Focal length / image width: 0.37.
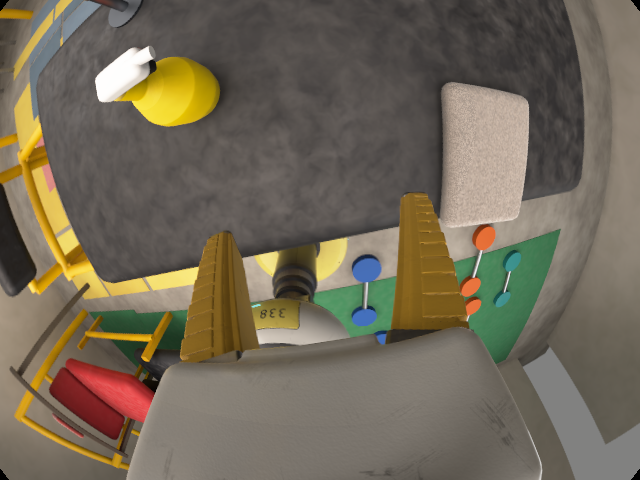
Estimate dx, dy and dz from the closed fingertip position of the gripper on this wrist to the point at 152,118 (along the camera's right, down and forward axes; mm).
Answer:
(-221, -153, 62)

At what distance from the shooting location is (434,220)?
0.110m

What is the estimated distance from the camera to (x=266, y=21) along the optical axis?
26.8 cm

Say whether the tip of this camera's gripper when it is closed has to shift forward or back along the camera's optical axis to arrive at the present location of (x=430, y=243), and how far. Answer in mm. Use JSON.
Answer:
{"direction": "back", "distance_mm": 74}

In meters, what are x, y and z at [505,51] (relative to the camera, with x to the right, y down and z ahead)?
(0.383, -0.389, 0.267)

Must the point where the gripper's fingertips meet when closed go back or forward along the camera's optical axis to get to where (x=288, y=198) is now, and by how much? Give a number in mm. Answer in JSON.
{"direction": "forward", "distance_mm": 254}

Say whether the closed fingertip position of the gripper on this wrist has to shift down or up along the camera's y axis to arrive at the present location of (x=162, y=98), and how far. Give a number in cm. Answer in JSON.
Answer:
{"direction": "up", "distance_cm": 16.1}

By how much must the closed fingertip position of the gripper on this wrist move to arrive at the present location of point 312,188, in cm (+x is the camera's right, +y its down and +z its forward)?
(-1.1, -8.3, 24.6)

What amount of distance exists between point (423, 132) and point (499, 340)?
113.48 inches

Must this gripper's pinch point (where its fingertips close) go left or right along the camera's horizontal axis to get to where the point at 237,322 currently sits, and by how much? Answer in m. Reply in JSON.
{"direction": "left", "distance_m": 0.029}

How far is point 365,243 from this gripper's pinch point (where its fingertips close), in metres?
1.240

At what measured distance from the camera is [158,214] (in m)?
0.425

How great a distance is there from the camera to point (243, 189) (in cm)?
41.1

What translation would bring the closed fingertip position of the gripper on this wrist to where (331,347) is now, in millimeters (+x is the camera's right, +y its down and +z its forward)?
(5, 35, -113)

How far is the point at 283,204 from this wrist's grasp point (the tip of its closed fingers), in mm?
273

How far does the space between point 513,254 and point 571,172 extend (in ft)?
4.334

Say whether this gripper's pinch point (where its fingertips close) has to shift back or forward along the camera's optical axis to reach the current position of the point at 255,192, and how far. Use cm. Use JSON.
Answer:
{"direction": "forward", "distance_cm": 24.6}

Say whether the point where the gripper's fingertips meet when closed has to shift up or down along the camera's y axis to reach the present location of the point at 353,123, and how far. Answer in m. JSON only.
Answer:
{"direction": "up", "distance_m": 0.186}

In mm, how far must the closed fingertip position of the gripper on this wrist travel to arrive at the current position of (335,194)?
265

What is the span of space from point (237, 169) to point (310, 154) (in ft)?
0.435
